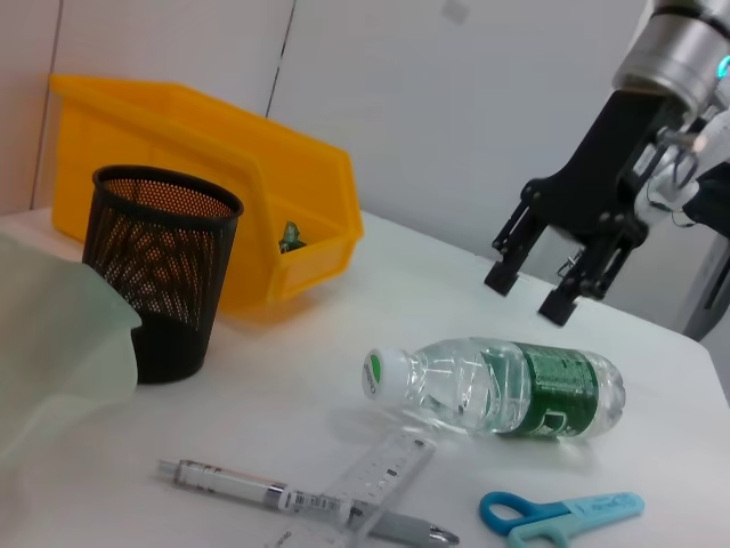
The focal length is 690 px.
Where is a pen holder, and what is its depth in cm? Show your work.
Position in the image: (159, 267)
Edge pixels: (82, 257), (220, 293)
Span in pixels = √((220 - 82)² + (293 - 257)²) = 143 px
Physical span ≈ 7.7 cm
Depth = focal length × physical span / span in pixels = 690 × 7.7 / 143 = 37.2 cm
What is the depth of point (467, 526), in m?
0.364
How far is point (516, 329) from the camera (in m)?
0.663
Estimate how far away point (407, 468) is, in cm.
38.8
